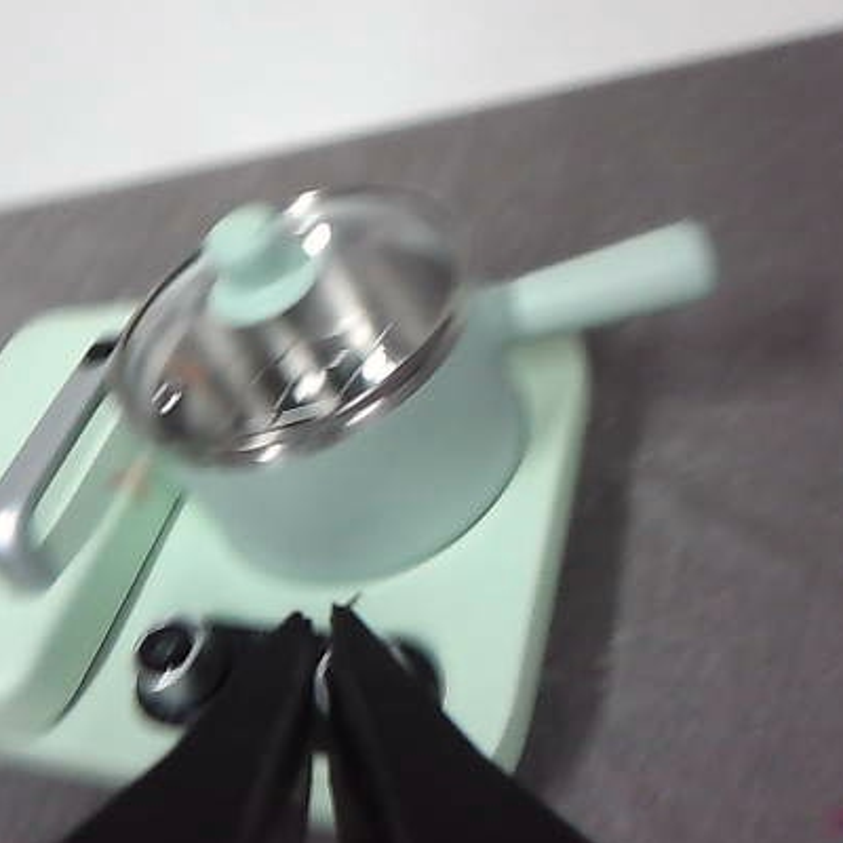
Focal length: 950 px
Q: Is my end effector aligned on the mint-green small steamer at (363,449) inside 3.2 cm? Answer yes or no.
A: No.
Q: Find the distance between the mint-green small steamer at (363,449) and the camera. Use cm.
A: About 34.1 cm.
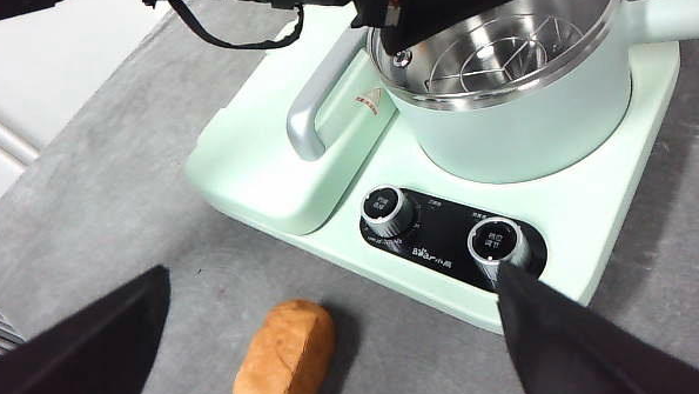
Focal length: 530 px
Q: Find the distance between the potato at (284,365) and the camera. Use cm.
A: About 36.5 cm.
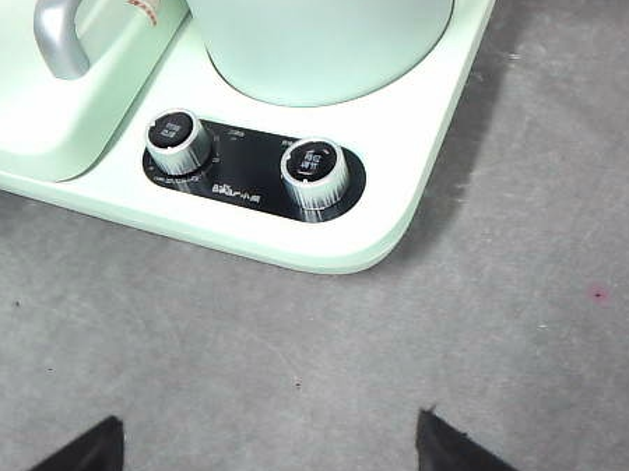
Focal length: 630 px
Q: Find the distance between the small steamer at (313,28) and the camera. Use cm.
A: About 31.4 cm.
